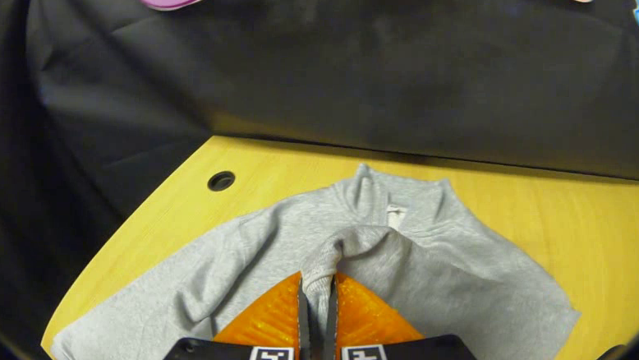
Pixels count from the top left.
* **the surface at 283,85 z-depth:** 36.2 cm
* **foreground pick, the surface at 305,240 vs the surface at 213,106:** the surface at 305,240
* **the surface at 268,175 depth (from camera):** 47.2 cm
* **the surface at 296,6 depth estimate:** 26.0 cm
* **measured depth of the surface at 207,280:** 28.5 cm
